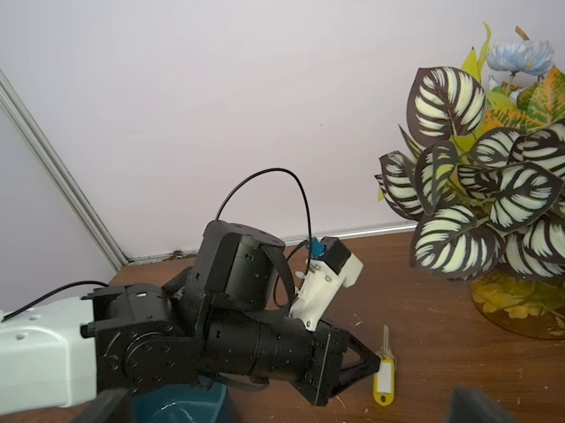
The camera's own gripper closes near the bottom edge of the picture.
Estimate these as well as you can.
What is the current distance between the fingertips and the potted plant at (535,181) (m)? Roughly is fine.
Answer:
~0.21 m
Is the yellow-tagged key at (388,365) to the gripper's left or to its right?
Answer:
right
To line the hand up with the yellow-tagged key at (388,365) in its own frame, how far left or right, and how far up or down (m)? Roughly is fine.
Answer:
0.13 m right / 0.24 m down
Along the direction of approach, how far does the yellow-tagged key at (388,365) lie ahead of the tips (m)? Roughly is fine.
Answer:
~0.23 m
